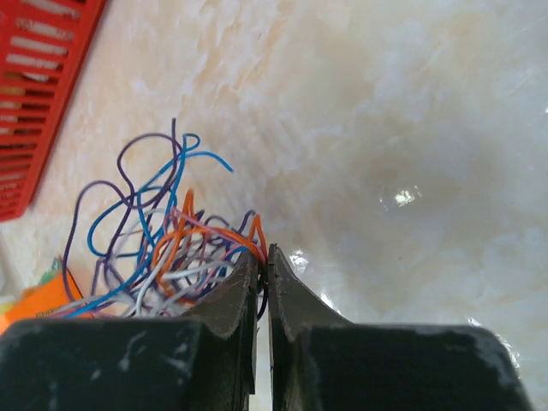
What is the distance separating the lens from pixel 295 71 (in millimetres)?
189

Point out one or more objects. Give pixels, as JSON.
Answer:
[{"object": "cables", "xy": [163, 248]}, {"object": "orange strand", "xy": [254, 229]}]

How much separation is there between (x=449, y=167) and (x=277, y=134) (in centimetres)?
9.5

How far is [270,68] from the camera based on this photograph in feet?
0.650

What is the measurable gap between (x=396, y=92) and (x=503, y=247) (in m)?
0.086

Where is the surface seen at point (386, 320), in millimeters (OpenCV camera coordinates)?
(60, 60, 179)

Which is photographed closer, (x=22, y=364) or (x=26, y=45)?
(x=22, y=364)

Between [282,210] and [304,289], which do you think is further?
[282,210]

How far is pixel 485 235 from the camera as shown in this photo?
149 mm

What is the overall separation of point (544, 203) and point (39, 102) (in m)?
0.361

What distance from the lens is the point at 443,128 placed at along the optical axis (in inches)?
6.03

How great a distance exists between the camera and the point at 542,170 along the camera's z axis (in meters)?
0.136

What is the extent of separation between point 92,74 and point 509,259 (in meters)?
0.335

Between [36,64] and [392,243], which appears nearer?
[392,243]

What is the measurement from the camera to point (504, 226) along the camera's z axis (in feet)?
0.475

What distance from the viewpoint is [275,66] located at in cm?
19.6

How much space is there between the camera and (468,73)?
0.145 metres

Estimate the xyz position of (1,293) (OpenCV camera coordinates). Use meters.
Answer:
(-0.361, 0.112, 0.439)
